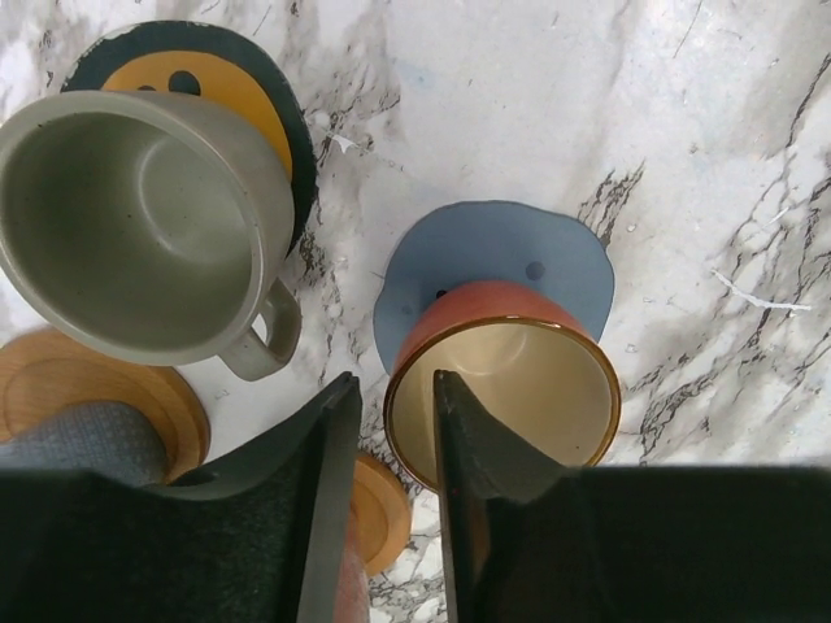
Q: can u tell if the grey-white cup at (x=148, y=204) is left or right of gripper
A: left
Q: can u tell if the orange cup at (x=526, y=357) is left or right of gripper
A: right
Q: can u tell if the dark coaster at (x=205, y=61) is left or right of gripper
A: left
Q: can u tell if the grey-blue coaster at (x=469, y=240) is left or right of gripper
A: right
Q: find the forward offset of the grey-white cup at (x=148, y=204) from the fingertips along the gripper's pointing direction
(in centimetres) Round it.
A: 5 cm
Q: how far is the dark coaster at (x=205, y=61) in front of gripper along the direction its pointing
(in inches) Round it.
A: 3 in
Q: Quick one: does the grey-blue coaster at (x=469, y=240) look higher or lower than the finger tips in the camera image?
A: higher
